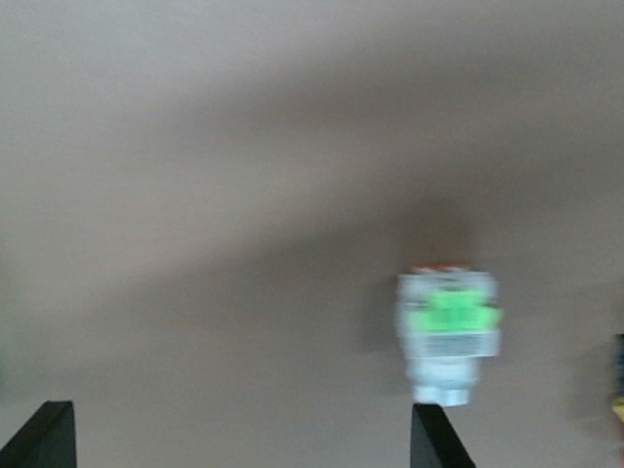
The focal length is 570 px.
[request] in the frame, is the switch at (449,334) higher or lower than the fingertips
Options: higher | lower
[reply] higher
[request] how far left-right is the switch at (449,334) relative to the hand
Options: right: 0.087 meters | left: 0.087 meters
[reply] right: 0.087 meters
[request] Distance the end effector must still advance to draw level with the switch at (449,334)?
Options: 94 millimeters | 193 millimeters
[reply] 94 millimeters
